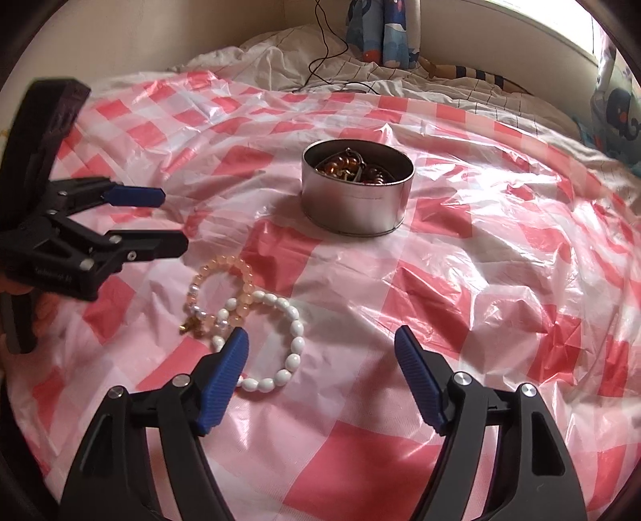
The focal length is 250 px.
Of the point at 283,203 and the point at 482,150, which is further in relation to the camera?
the point at 482,150

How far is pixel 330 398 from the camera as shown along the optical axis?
0.114 m

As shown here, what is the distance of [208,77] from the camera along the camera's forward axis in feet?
1.262

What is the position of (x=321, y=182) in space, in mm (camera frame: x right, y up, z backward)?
(0, 65, -175)

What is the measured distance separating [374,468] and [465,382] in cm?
5.7

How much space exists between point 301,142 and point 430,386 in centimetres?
27.6

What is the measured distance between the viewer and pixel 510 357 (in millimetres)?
110

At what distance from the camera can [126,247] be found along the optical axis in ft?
0.325

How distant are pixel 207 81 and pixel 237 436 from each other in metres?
0.618

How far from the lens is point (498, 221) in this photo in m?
0.184

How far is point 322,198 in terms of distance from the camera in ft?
0.607

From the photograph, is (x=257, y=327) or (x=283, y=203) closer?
(x=257, y=327)

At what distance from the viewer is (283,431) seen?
10.4 cm

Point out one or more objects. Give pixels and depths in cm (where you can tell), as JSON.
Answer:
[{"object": "checked plastic sheet", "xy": [461, 281], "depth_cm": 14.9}, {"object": "white bead bracelet", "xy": [281, 341]}, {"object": "round metal tin", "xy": [357, 192], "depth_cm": 16.7}, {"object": "peach bead bracelet", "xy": [224, 289]}]

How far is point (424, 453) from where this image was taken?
8.4 cm

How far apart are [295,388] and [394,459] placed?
2.52 inches

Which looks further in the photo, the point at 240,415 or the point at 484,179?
the point at 484,179

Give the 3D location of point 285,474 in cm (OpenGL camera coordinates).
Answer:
(-1.6, -9.2, -8.2)
